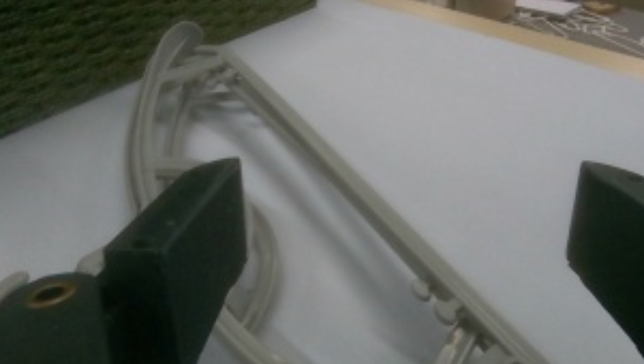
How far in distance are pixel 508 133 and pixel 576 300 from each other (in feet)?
0.468

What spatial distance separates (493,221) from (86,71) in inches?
12.88

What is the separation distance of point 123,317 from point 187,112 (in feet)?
1.020

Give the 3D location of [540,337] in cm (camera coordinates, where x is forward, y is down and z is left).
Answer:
(20.8, 7.1, -10.0)

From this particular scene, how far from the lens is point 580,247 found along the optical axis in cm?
9.6

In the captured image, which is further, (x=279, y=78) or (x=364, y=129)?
(x=279, y=78)

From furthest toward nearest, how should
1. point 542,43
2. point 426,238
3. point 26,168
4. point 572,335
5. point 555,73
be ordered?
point 542,43 > point 555,73 > point 26,168 > point 426,238 > point 572,335

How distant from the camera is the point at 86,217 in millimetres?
289

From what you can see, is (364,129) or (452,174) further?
(364,129)

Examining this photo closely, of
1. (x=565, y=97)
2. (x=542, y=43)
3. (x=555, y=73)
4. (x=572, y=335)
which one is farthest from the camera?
(x=542, y=43)

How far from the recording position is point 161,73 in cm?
39.5

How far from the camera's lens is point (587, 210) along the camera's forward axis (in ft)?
0.303

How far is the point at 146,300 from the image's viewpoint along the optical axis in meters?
0.072

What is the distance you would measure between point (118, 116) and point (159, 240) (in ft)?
1.092

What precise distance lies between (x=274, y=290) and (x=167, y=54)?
0.859 feet

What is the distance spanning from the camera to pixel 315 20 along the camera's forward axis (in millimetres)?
505

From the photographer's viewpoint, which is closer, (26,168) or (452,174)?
(452,174)

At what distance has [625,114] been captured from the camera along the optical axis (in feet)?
1.100

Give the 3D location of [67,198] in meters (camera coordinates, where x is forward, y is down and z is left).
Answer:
(0.303, 0.009, 0.156)

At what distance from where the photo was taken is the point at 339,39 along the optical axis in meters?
0.467

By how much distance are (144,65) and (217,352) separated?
287 millimetres

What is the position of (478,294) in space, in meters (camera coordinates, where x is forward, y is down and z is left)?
(0.210, 0.051, -0.072)

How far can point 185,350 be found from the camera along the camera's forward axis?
76 mm
